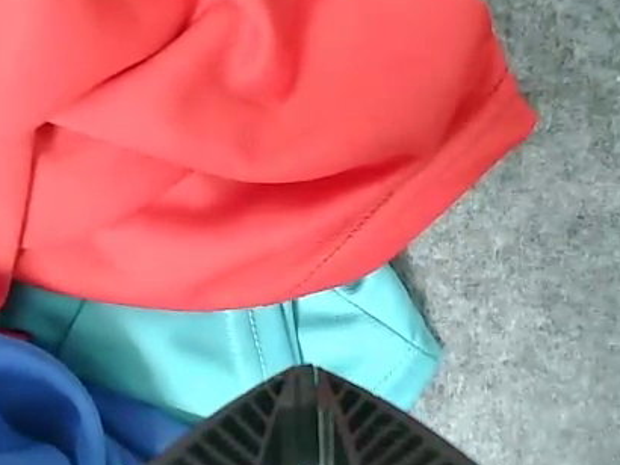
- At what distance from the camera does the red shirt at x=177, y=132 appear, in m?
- 0.154 m.
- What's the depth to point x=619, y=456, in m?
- 0.219 m.
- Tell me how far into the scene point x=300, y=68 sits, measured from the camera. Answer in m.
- 0.175 m.
